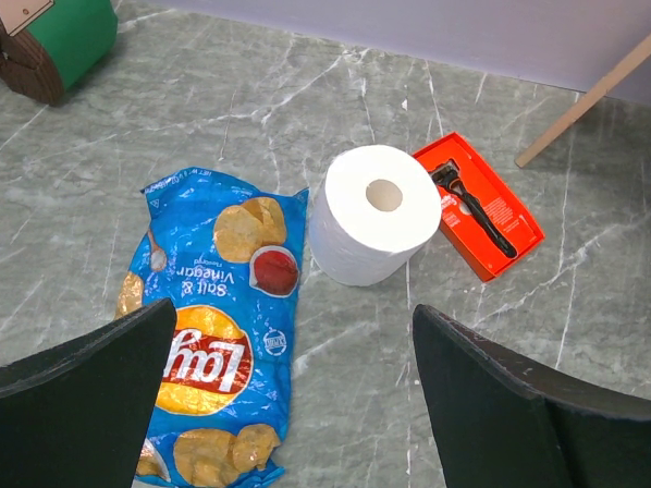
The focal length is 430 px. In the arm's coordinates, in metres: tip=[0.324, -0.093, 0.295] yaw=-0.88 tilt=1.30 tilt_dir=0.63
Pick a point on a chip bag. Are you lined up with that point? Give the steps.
Chip bag: pixel (219, 251)
Where the gripper would land if lowered vertically: (246, 393)
Error right in the picture: about -0.036 m
Error up in the picture: about 0.128 m
Picture right, in the arm's axes = (cos(yaw), sin(yaw)) = (cos(-0.88), sin(-0.88)) = (0.637, -0.771)
Picture up, in the arm's axes = (-sin(yaw), cos(yaw)) = (0.771, 0.637)
Move = error right * picture right + error up * picture up = -0.036 * (0.637, -0.771) + 0.128 * (0.771, 0.637) = (0.076, 0.109) m
Target = tip + move = (0.324, -0.093) + (0.076, 0.109) = (0.400, 0.016) m
Length of the move = sqrt(0.076^2 + 0.109^2) = 0.133 m
Lined up (within 0.02 m)? 0.133 >= 0.02, so no
